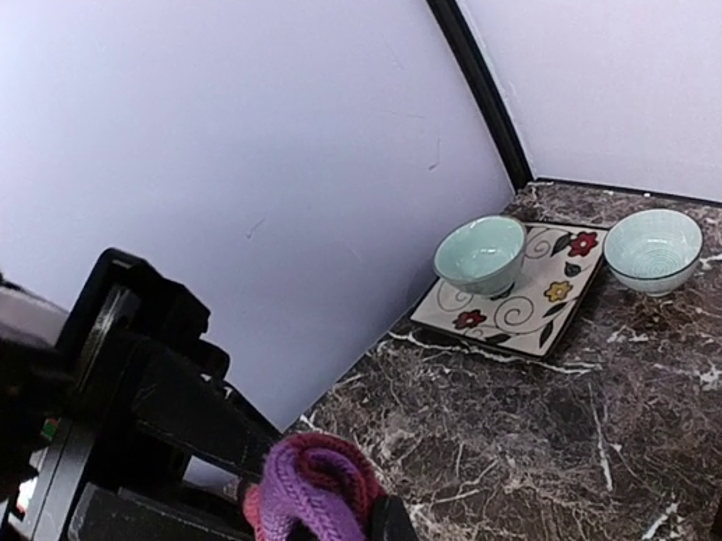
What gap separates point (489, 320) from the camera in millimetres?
549

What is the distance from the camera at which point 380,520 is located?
81mm

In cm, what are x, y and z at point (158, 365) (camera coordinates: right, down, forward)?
(-5.3, 2.5, 11.5)

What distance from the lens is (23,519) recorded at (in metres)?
0.10

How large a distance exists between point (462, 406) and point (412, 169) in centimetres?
35.1

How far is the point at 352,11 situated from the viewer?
1.911 ft

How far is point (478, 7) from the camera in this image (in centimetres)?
61.1

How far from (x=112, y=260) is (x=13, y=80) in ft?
1.44

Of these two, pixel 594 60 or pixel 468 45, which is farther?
pixel 468 45

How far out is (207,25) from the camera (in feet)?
1.60

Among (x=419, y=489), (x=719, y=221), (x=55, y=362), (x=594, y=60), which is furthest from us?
(x=594, y=60)

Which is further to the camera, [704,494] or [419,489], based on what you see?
[419,489]

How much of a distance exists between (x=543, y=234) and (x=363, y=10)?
1.278 feet

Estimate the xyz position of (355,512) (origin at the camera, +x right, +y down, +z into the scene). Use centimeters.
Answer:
(-0.1, 4.5, 8.1)

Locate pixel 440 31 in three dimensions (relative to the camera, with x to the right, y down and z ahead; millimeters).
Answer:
(123, -364, 663)

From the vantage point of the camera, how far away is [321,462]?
8.9 cm

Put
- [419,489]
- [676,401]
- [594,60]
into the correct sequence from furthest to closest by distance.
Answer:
[594,60] → [419,489] → [676,401]

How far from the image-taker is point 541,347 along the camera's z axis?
47.1 cm

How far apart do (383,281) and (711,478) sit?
0.50 m

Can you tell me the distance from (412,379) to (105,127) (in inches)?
17.83

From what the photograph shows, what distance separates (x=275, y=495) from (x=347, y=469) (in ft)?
0.05

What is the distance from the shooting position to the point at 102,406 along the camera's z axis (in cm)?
10.8
